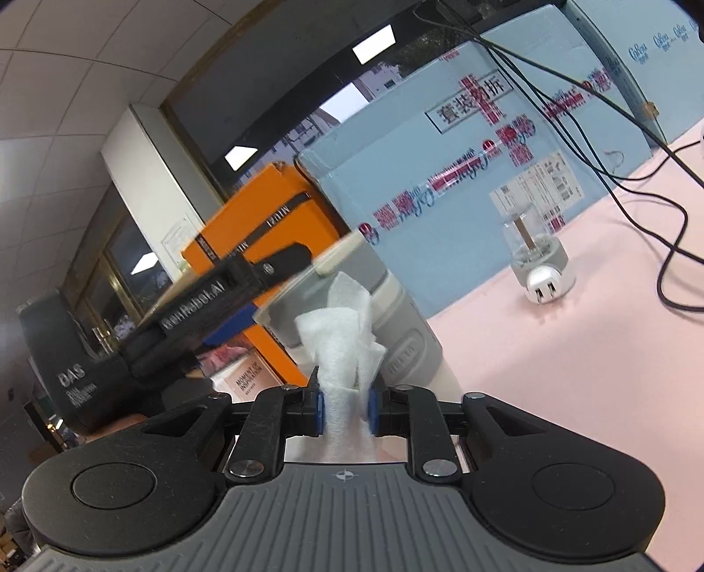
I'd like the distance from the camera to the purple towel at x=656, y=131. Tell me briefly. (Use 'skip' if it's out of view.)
skip
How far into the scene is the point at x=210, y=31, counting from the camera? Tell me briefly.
About 1.69 m.
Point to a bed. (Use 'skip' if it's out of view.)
skip
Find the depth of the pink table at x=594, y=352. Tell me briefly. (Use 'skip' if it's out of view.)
0.18 m.
